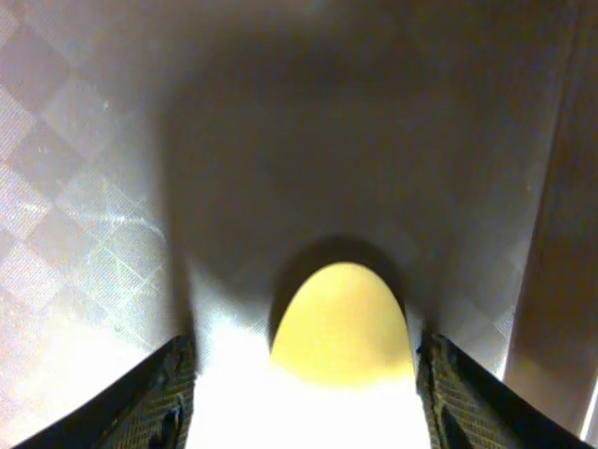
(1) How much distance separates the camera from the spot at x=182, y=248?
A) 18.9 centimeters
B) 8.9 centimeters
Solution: B) 8.9 centimeters
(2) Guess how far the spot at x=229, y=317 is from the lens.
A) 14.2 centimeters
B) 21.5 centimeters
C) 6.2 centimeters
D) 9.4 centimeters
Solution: D) 9.4 centimeters
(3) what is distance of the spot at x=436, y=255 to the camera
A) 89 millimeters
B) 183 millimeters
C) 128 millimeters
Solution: A) 89 millimeters
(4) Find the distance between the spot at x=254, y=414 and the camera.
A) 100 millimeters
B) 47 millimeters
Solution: A) 100 millimeters
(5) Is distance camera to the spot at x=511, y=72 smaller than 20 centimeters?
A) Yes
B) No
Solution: A) Yes
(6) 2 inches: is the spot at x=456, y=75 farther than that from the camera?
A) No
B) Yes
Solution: B) Yes
